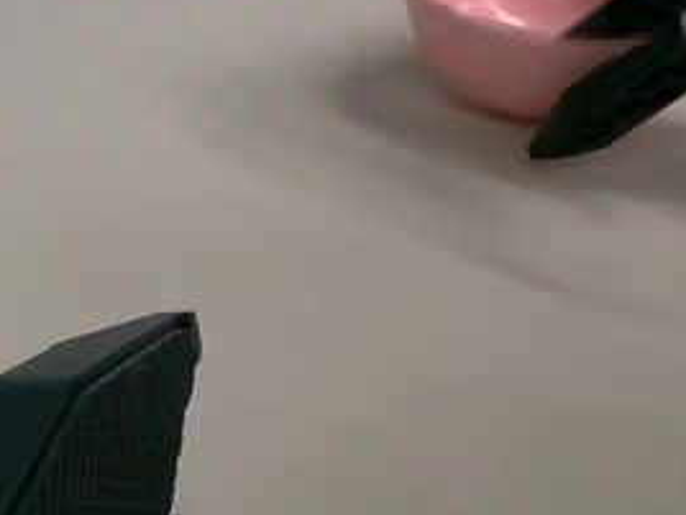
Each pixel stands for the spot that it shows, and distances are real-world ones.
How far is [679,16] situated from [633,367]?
0.445 feet

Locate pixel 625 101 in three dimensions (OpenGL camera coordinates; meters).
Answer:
(0.105, 0.058, -0.368)

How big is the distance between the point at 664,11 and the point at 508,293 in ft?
0.399

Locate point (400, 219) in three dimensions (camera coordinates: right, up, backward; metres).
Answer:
(0.021, 0.014, -0.361)

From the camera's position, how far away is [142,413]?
0.290ft

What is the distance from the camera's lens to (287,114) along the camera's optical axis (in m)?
0.438

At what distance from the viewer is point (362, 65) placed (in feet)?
1.555

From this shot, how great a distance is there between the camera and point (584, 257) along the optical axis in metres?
0.335

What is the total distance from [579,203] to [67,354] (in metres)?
0.297

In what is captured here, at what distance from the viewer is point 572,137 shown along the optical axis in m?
0.384

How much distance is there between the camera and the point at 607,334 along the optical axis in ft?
0.984

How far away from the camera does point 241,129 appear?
0.428 meters

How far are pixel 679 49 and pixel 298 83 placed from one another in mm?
181

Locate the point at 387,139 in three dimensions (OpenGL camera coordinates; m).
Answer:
(0.019, 0.048, -0.411)

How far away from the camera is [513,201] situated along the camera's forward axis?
367mm

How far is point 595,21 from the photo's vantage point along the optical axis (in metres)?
0.381
